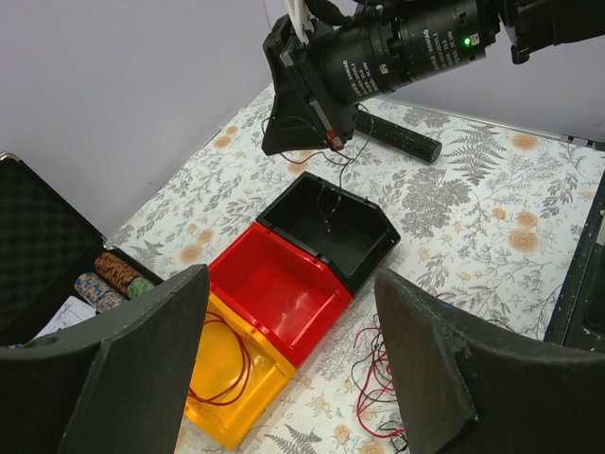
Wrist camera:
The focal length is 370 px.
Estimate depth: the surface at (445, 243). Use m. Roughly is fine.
0.56 metres
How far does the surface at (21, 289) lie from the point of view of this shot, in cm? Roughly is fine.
58 centimetres
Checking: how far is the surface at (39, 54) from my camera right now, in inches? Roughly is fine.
21 inches
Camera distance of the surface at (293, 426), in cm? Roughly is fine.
46 centimetres
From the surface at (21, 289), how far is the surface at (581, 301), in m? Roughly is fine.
0.81 metres
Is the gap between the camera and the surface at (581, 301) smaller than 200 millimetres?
no
